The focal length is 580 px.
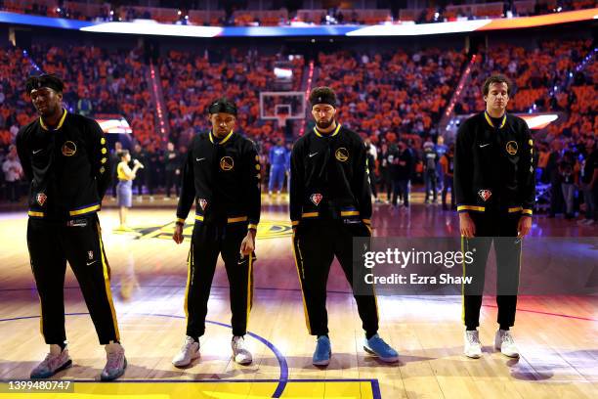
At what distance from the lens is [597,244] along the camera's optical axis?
9250 millimetres

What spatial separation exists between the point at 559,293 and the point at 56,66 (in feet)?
83.7

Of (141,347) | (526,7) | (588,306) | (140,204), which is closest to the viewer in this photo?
(141,347)

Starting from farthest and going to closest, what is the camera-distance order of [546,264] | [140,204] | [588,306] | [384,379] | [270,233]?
[140,204]
[270,233]
[546,264]
[588,306]
[384,379]

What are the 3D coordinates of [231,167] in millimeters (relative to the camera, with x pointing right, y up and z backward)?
(-472, 220, -4059)

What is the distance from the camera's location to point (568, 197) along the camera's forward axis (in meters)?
12.6

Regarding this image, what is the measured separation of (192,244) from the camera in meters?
4.15

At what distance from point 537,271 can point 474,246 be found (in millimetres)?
3586

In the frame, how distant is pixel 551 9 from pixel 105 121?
19653 mm

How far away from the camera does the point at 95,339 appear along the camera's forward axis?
468 centimetres

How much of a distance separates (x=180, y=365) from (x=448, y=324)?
94.4 inches

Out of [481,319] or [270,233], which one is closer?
[481,319]

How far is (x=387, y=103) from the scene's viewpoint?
2595cm

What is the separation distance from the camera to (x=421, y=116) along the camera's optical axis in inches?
986

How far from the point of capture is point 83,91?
2570 cm

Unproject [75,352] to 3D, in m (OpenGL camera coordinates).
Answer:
(-1.67, -1.14, -4.37)

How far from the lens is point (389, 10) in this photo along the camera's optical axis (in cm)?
2989

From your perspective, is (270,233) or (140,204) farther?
(140,204)

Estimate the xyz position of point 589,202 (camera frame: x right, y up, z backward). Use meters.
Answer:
(5.92, -0.07, -11.90)

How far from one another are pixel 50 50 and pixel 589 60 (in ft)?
77.9

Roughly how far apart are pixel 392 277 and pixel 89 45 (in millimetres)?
26039

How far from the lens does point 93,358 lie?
4.24 metres

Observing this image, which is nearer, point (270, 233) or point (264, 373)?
point (264, 373)
